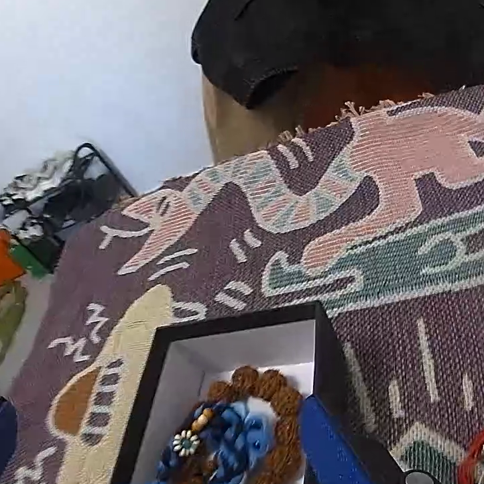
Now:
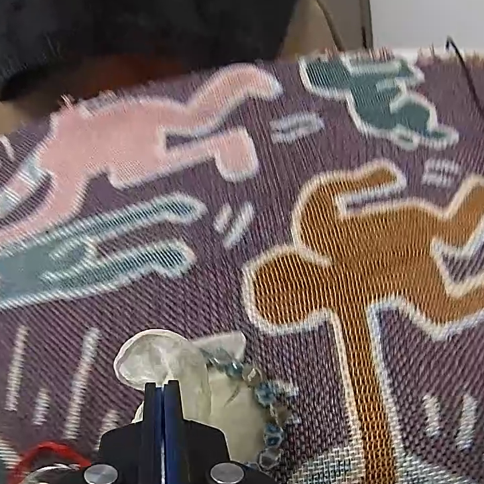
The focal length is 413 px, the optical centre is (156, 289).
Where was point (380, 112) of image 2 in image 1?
out of view
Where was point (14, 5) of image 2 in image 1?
[241, 13]
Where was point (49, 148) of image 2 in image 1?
[357, 150]
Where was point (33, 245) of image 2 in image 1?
[388, 242]
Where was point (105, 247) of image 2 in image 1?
[472, 242]
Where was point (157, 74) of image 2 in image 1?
[396, 85]
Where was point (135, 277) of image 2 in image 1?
out of view
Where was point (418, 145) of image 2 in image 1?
out of view
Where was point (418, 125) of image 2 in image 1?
out of view
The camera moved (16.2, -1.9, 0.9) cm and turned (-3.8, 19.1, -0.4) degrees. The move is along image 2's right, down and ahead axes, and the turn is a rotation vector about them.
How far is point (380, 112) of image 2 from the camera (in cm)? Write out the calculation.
Match in image 1: out of view, so can't triangulate
Depth by eye ~ 24.9 cm
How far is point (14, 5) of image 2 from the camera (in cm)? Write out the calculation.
Match in image 1: (241, 13)
Lens distortion: too large to triangulate
Depth by eye ~ 45.1 cm
